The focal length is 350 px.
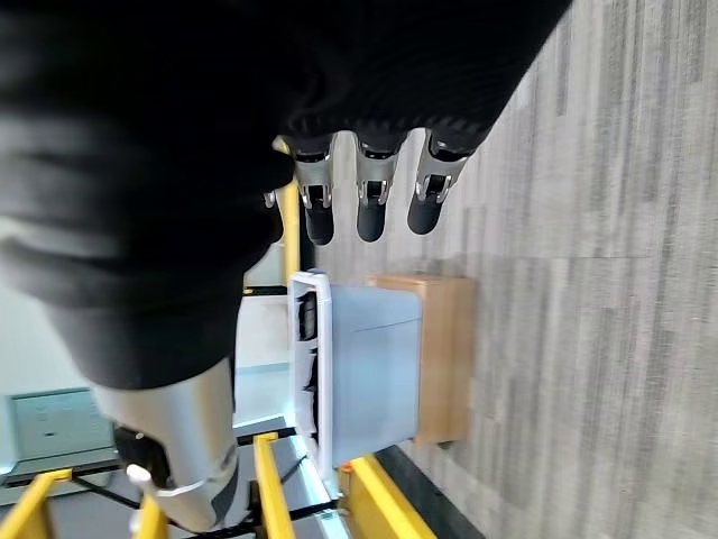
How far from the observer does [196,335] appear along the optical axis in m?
0.07

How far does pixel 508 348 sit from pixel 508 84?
2.484ft

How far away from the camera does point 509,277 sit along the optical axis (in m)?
0.73

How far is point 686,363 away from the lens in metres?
0.47

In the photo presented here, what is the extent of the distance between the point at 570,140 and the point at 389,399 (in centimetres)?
58.7

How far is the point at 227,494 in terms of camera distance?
98 millimetres

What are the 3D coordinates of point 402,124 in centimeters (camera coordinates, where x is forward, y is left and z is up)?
(7.8, -1.3, 3.6)

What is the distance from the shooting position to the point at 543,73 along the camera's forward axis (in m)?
0.62

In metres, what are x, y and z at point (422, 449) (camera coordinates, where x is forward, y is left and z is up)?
(1.033, -0.233, -0.474)

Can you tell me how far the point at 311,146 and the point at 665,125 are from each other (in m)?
0.60

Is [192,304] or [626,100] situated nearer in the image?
[192,304]

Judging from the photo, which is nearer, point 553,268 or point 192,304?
point 192,304

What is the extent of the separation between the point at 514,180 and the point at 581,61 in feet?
0.68

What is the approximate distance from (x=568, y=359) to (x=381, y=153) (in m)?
0.66

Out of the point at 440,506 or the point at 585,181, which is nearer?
the point at 585,181

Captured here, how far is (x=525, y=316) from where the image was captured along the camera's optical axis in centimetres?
70.0

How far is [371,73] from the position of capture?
0.06m

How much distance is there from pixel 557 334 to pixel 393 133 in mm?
685

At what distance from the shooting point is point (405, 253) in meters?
1.05

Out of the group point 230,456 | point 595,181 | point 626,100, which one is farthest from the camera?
point 595,181

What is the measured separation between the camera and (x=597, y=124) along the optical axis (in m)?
0.55

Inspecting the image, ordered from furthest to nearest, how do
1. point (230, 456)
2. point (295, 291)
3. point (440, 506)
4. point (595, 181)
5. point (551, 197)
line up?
point (440, 506), point (295, 291), point (551, 197), point (595, 181), point (230, 456)

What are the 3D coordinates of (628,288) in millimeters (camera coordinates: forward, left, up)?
(533, -431, -2)
